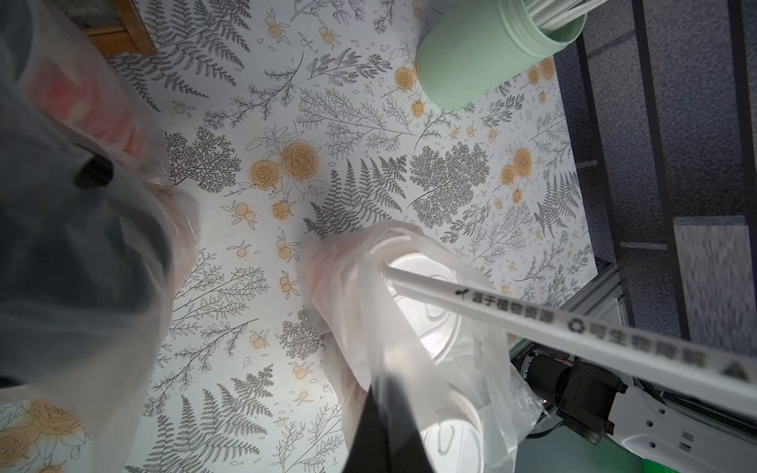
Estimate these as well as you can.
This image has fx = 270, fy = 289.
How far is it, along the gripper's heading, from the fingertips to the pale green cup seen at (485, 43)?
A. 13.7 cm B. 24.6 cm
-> B
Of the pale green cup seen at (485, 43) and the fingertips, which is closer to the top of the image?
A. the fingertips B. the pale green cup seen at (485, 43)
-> B
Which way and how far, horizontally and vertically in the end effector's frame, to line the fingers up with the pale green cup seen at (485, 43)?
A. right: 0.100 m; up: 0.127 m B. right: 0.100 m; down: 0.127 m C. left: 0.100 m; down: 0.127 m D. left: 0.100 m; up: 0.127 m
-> A
